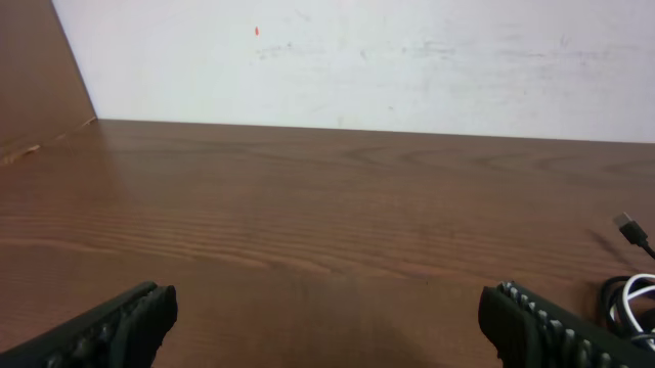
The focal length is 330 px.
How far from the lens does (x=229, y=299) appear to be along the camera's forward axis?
29.5 cm

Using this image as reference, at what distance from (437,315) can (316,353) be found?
0.350 ft

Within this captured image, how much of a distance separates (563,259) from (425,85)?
1.121 ft

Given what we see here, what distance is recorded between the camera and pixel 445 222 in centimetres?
38.7

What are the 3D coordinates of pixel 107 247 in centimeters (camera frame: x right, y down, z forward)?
(-23.6, 6.8, 35.1)

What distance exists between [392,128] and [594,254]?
356 mm

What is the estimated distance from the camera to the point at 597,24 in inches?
19.29

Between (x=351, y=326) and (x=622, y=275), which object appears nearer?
(x=351, y=326)

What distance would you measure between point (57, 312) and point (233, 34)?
1.509ft

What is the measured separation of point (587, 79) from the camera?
52.9 cm

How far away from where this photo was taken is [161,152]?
1.771 feet

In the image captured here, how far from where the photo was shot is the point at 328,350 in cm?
25.5

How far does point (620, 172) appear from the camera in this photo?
487mm

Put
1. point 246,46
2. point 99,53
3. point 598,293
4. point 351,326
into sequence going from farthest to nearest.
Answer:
1. point 99,53
2. point 246,46
3. point 598,293
4. point 351,326

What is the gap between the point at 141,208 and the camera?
1.349 ft

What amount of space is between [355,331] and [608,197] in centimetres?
39.2

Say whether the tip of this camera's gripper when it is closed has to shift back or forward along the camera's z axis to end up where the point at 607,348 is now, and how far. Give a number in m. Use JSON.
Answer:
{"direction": "back", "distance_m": 0.036}

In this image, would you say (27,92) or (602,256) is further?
(27,92)

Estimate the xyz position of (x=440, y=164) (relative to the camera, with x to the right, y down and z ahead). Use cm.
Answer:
(16.7, -3.1, 50.5)

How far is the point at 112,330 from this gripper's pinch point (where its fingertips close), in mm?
52

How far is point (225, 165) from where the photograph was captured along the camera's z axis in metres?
0.506

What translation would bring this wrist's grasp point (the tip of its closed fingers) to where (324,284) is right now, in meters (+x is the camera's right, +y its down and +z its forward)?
(-0.004, 0.060, 0.215)

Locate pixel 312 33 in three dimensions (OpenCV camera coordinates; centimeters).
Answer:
(-2.9, -24.7, 54.2)

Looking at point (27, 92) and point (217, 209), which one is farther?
point (27, 92)

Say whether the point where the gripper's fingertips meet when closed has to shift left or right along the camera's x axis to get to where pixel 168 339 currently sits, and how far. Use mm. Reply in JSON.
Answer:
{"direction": "left", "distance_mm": 128}

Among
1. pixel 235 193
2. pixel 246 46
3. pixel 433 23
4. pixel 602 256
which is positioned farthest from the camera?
pixel 246 46

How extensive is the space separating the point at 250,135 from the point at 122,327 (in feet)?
1.787
